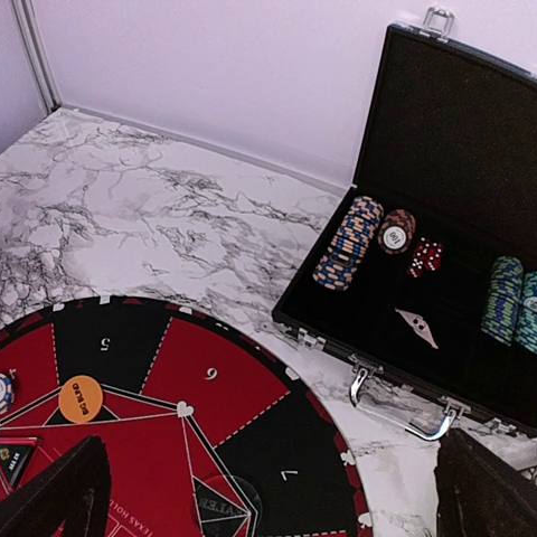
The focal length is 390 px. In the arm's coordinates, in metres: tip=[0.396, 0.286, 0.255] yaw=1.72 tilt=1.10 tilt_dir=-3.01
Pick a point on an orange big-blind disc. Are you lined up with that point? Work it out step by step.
Orange big-blind disc: pixel (82, 394)
Spot straight below the gripper: (263, 500)
Gap right in the picture ~ -0.177 m
Gap up in the picture ~ 0.087 m
Picture right, in the arm's axes = (cos(yaw), sin(yaw)) = (cos(1.72), sin(1.72)) = (-0.149, 0.989)
Picture up, in the arm's axes = (-sin(yaw), cos(yaw)) = (-0.989, -0.149)
Move = gap right * picture right + gap up * picture up = -0.177 * (-0.149, 0.989) + 0.087 * (-0.989, -0.149) = (-0.060, -0.188) m
Target = tip + move = (0.396, 0.286) + (-0.060, -0.188) = (0.336, 0.098) m
Distance to move = sqrt((-0.060)**2 + (-0.188)**2) = 0.197 m
Lined up (within 0.02 m)? 0.197 >= 0.02, so no
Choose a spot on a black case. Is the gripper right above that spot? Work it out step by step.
Black case: pixel (507, 167)
Spot straight below the gripper: (263, 500)
Gap right in the picture ~ 0.254 m
Gap up in the picture ~ 0.273 m
Picture right, in the arm's axes = (cos(yaw), sin(yaw)) = (cos(1.72), sin(1.72)) = (-0.149, 0.989)
Picture up, in the arm's axes = (-sin(yaw), cos(yaw)) = (-0.989, -0.149)
Move = gap right * picture right + gap up * picture up = 0.254 * (-0.149, 0.989) + 0.273 * (-0.989, -0.149) = (-0.308, 0.211) m
Target = tip + move = (0.396, 0.286) + (-0.308, 0.211) = (0.088, 0.497) m
Distance to move = sqrt((-0.308)**2 + 0.211**2) = 0.373 m
Lined up (within 0.02 m)? 0.373 >= 0.02, so no
